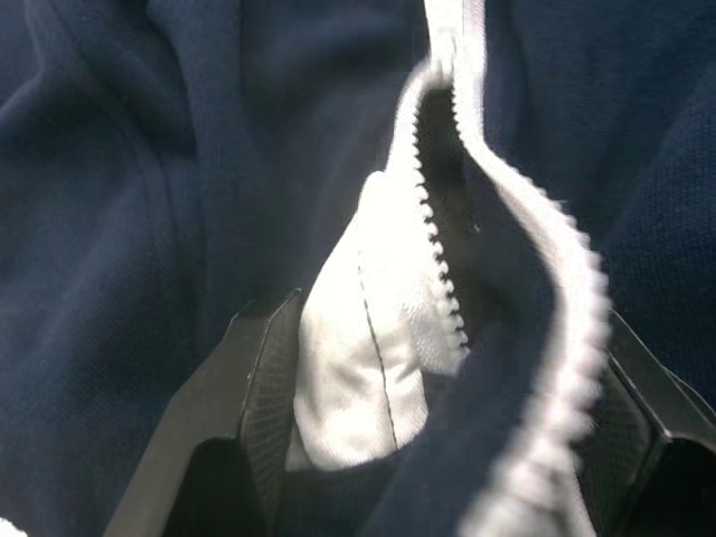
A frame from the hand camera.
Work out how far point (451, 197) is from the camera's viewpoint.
8 cm
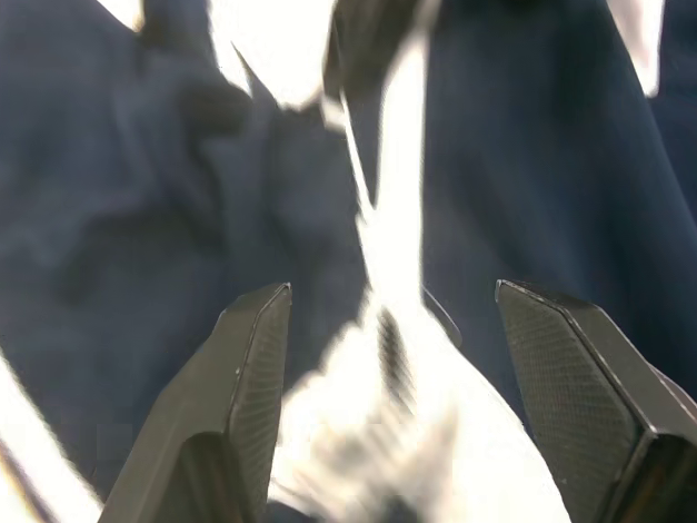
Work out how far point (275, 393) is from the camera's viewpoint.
8 cm
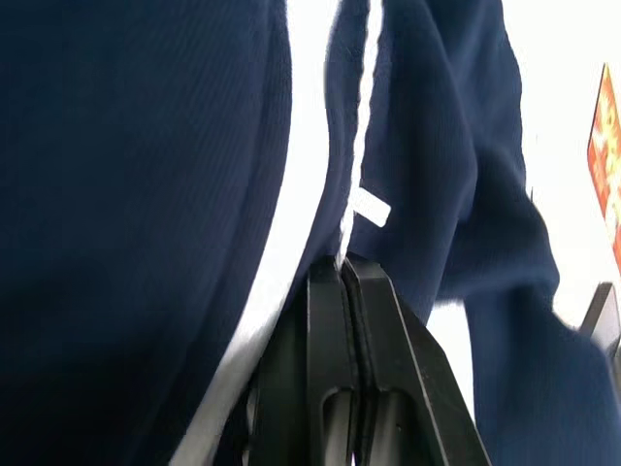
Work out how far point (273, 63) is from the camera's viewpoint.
7 cm
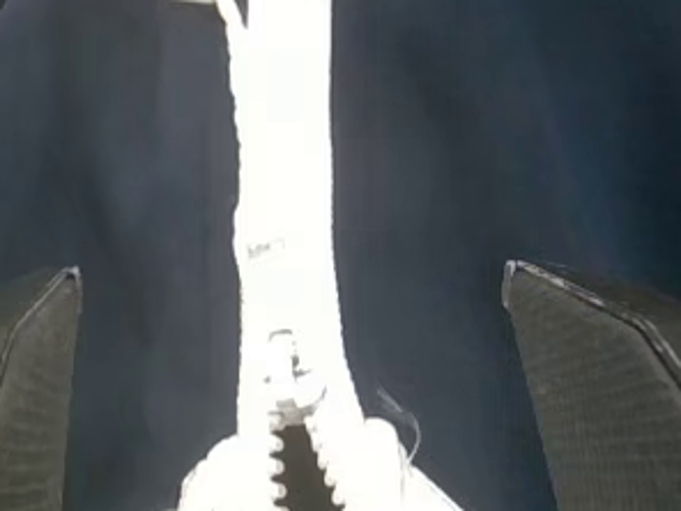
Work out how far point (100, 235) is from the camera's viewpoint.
16 cm
